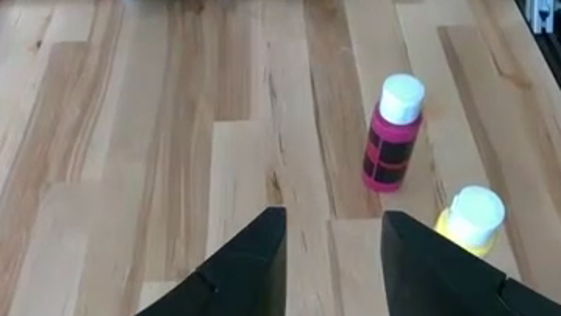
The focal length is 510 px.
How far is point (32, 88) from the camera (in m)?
0.466
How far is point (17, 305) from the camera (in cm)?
34.2
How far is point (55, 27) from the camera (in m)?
0.519
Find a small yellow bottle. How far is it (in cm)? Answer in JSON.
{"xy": [468, 224], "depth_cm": 27.1}
